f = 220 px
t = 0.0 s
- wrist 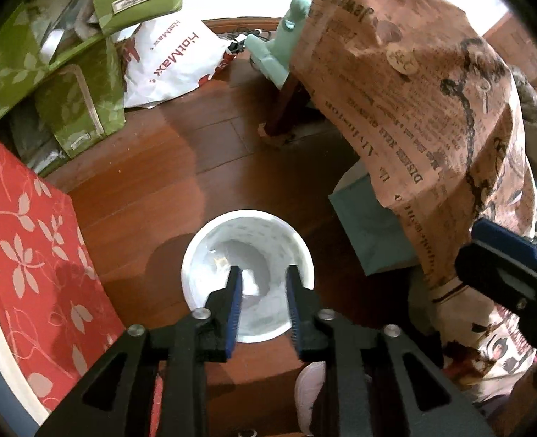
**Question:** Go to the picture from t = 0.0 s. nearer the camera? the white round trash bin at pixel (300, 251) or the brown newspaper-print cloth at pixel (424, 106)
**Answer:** brown newspaper-print cloth

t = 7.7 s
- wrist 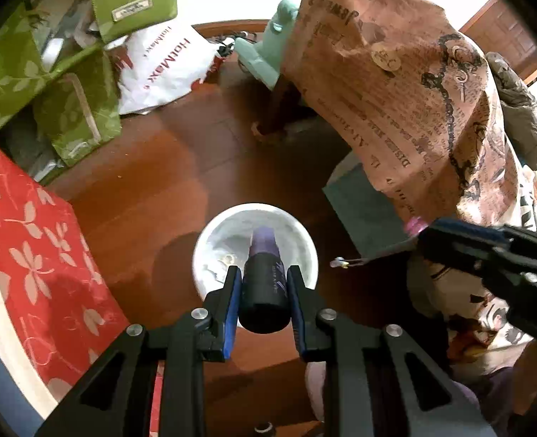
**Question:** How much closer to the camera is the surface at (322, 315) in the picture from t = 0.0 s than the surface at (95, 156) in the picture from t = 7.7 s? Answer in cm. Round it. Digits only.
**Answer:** 35

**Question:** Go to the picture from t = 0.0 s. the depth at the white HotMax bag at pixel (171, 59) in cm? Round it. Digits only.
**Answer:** 40

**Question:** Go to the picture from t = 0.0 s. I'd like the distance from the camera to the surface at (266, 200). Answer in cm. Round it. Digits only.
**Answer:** 52

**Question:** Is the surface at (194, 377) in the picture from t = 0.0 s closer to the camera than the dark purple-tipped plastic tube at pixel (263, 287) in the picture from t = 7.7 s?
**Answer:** Yes

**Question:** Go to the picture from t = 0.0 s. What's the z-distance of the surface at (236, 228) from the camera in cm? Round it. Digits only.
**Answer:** 35

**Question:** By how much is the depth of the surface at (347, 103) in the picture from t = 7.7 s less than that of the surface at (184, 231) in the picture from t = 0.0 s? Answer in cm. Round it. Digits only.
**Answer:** 17

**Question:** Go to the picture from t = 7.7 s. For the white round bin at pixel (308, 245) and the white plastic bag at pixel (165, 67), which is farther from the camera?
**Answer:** white plastic bag

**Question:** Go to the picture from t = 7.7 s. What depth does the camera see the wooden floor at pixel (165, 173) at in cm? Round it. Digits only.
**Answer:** 48

